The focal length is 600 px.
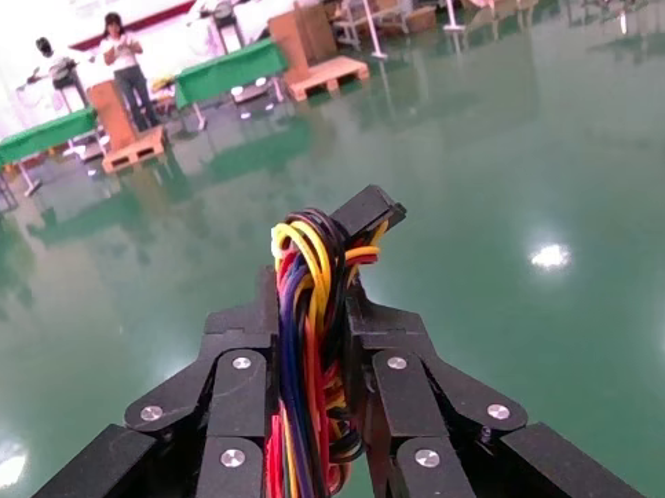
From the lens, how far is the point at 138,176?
4.96 metres

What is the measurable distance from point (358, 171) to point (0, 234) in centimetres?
292.6

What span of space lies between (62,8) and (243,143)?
10.381 feet

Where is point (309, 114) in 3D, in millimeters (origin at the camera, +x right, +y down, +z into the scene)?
(-217, -1140, 5206)

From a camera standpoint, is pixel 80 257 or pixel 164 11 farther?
pixel 164 11

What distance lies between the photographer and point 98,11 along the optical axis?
21.449 feet

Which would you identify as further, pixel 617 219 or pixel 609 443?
pixel 617 219

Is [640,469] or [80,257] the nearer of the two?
[640,469]

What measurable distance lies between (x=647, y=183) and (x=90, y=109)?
186.77 inches

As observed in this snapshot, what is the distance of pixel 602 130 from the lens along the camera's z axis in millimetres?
3280

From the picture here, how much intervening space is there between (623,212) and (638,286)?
54.0cm

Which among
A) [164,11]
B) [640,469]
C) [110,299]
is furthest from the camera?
[164,11]

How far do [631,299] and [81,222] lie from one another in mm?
3567

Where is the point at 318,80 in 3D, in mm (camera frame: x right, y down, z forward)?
(-154, -1636, 5966)

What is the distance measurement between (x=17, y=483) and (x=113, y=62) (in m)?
5.16

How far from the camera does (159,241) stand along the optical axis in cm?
350.8

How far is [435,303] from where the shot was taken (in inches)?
87.62

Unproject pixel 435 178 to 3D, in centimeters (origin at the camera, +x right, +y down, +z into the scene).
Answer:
(53.2, -36.9, 327.4)

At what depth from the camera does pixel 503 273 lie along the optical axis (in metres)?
2.29

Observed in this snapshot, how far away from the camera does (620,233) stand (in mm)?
2338

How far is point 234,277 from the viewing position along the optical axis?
2.84 metres

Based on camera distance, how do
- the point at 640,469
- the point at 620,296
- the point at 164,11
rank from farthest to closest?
1. the point at 164,11
2. the point at 620,296
3. the point at 640,469

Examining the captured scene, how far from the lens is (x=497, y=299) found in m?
2.15
